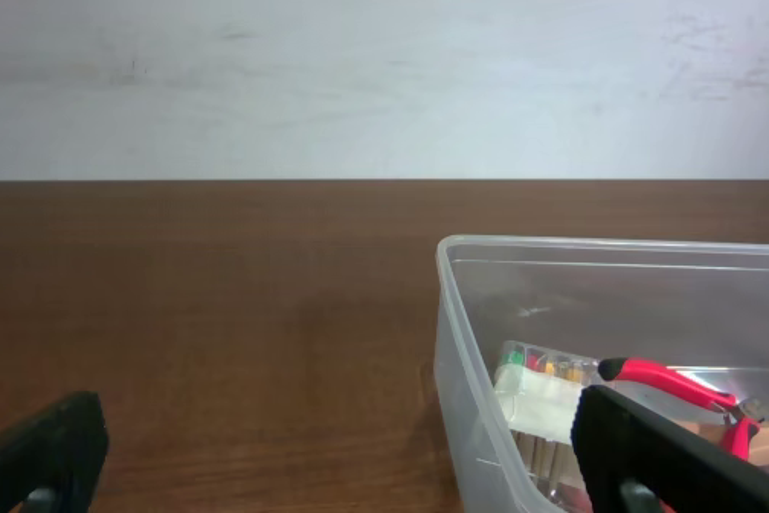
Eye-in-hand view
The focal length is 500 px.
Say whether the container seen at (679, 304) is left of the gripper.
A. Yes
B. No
B
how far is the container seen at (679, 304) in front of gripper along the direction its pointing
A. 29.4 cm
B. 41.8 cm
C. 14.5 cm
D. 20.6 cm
D
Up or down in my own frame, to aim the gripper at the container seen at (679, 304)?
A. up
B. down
B
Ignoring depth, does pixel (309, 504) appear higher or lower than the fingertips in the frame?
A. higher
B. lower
B
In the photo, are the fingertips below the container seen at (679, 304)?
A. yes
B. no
A
